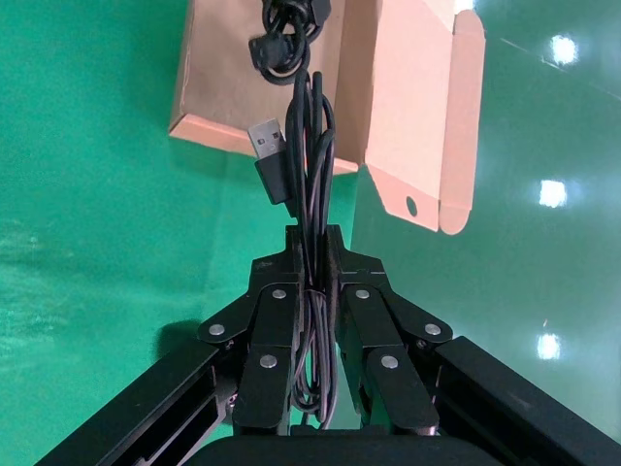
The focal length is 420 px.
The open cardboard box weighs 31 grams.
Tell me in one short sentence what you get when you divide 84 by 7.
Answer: 84 divided by 7 is 12.
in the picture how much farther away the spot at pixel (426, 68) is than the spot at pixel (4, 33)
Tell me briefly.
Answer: Roughly 0.204 m farther from the camera.
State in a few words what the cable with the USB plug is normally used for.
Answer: Carrying power or data
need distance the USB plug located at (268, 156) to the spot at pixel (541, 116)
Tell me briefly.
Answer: Roughly 0.654 m.
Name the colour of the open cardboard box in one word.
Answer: Brown
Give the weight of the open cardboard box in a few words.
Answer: 31 grams
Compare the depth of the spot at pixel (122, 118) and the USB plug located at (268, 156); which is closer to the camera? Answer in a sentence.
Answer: The nearer one is the USB plug located at (268, 156).
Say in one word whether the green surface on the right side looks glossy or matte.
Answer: Glossy
